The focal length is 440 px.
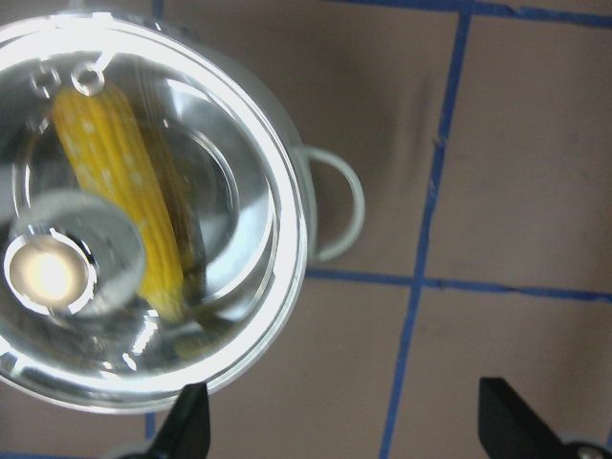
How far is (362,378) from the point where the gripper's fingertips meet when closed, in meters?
0.30

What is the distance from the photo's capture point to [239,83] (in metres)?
0.24

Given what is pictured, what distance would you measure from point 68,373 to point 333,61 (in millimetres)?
299

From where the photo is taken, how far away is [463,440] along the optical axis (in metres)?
0.46

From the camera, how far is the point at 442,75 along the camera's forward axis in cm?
36.5

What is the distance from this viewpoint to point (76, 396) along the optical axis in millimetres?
283

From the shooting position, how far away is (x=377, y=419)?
0.46 m

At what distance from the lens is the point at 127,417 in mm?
456

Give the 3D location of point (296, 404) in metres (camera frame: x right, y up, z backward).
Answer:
(-0.011, -0.177, -0.451)

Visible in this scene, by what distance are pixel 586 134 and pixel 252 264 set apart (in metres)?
0.30

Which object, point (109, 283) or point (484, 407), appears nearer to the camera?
point (484, 407)

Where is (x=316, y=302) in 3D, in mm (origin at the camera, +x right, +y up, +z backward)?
(9, -69, -421)

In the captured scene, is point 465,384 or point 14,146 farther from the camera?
point 465,384

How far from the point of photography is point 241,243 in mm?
354

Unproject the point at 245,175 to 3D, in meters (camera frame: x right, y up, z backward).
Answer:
(-0.048, 0.041, -0.341)

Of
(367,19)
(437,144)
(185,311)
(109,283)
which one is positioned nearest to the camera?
(109,283)

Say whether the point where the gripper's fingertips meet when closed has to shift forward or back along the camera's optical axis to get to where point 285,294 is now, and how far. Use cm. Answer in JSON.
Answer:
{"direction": "forward", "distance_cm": 11.3}

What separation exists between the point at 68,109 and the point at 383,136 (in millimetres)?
238

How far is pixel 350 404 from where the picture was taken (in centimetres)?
45.1

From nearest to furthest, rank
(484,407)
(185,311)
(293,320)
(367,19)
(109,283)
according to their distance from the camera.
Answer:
(484,407)
(109,283)
(185,311)
(367,19)
(293,320)

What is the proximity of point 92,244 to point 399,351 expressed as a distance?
0.31 m

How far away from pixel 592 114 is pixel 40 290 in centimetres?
42.0

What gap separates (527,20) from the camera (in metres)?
0.35

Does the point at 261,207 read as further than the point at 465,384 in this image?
No

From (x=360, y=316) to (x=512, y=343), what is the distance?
152 mm

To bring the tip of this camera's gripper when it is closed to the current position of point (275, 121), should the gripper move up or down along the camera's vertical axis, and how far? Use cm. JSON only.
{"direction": "up", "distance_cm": 11.8}

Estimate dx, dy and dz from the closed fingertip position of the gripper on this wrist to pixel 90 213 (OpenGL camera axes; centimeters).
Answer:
(-12.0, 6.6, -6.1)
